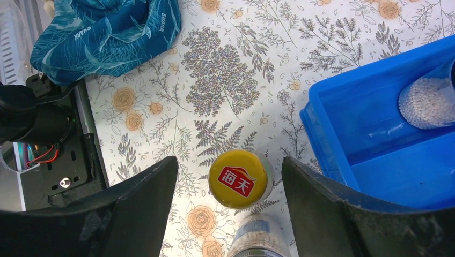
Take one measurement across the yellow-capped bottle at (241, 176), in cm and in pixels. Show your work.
True span ≈ 3.2 cm
Edges: (241, 149), (241, 208)
Span in pixels = 208 − 149 = 59 px
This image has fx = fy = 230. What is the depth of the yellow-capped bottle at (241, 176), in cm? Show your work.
Distance from the camera = focal length × true span / span in pixels = 230 × 3.2 / 59 = 12.5 cm
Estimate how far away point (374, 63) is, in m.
0.234
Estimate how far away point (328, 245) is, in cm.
7.7
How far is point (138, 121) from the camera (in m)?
0.346
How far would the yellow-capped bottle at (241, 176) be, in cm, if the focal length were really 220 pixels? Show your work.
Distance from the camera = focal length × true span / span in pixels = 220 × 3.2 / 59 = 11.9 cm
